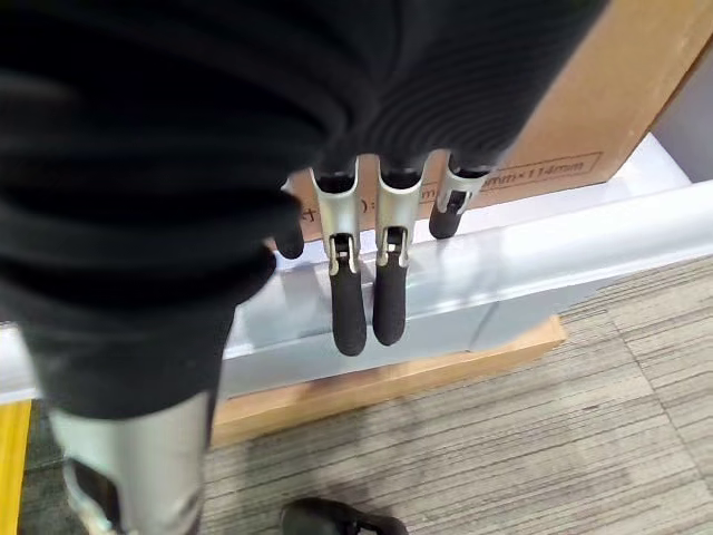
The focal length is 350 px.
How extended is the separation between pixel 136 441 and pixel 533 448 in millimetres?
681

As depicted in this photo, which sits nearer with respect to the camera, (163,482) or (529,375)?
(163,482)

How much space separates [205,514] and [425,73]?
70.8 centimetres

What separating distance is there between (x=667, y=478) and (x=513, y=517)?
26.3 centimetres

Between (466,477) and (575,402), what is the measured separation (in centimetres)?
23.2

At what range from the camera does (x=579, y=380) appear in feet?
2.07

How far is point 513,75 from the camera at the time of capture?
65 mm

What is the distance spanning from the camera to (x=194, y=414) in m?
0.07

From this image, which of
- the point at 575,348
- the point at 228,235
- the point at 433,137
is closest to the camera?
the point at 228,235

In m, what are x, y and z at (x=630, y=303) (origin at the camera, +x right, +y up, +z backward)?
(0.553, -0.038, -0.676)

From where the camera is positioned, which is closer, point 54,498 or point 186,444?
point 186,444

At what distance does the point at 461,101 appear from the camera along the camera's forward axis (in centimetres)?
6.9

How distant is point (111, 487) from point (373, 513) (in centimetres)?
60.3

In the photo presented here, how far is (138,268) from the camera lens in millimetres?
52

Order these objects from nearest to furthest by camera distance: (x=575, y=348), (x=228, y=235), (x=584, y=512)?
(x=228, y=235) < (x=584, y=512) < (x=575, y=348)

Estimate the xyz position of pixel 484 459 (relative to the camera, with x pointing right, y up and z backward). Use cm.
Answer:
(24.2, -29.2, -59.2)

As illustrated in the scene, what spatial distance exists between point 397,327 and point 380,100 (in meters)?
0.09

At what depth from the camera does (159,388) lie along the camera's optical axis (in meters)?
0.06

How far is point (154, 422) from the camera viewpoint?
0.218ft

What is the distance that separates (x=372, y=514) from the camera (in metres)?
0.56

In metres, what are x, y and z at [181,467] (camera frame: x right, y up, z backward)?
(-0.033, -0.039, -0.075)

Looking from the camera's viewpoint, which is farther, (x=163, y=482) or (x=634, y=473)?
(x=634, y=473)

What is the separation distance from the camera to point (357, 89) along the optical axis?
0.202ft
